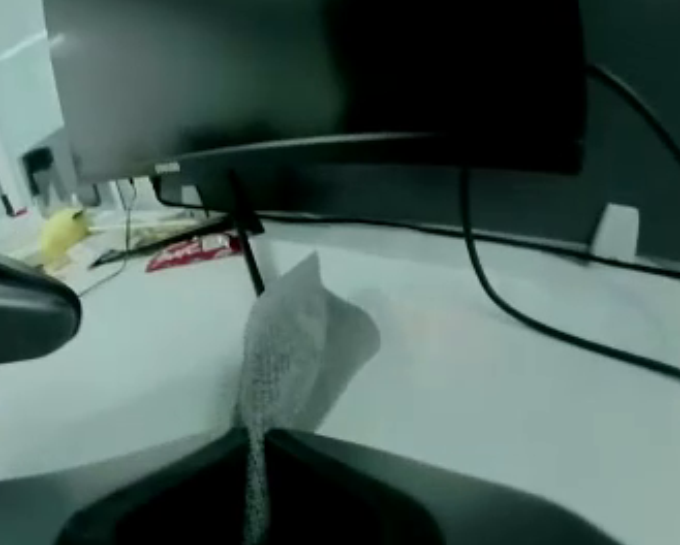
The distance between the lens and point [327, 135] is 188 millimeters.
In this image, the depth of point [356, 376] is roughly 176 millimeters.
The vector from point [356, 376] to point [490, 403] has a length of 73 millimeters.
